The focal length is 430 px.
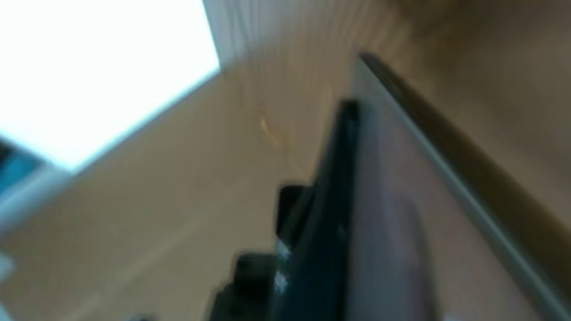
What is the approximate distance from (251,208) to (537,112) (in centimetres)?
59.4

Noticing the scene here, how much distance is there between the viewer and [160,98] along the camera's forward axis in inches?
31.58

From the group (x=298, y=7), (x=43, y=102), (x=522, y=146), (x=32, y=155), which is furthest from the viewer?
(x=32, y=155)

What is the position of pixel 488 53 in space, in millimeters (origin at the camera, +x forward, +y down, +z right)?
(232, -57, 109)

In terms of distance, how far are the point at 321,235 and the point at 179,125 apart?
73.3 cm

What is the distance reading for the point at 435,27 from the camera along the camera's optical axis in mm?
255

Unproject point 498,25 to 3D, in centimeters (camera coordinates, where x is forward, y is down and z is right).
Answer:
(21.5, -6.6, 10.6)

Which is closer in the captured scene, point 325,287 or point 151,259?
point 325,287

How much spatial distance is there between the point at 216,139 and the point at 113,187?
8.12 inches

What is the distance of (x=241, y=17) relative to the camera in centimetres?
54.4

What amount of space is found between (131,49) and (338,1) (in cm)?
41.7

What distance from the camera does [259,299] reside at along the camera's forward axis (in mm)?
170

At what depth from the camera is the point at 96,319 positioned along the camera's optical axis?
713 mm

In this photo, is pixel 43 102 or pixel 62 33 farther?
pixel 43 102

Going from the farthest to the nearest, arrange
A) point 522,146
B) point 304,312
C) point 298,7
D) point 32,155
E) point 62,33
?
point 32,155 > point 62,33 > point 298,7 > point 522,146 > point 304,312

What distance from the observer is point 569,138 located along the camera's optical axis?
8.70 inches

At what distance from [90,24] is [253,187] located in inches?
14.63

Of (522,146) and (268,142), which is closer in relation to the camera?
(522,146)

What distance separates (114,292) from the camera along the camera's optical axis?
2.385ft

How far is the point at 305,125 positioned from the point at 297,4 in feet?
0.779

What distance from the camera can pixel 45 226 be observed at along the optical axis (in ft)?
2.477

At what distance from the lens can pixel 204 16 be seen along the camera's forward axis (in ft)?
2.265

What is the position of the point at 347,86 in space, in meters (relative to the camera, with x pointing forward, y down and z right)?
(0.409, -0.069, 0.059)
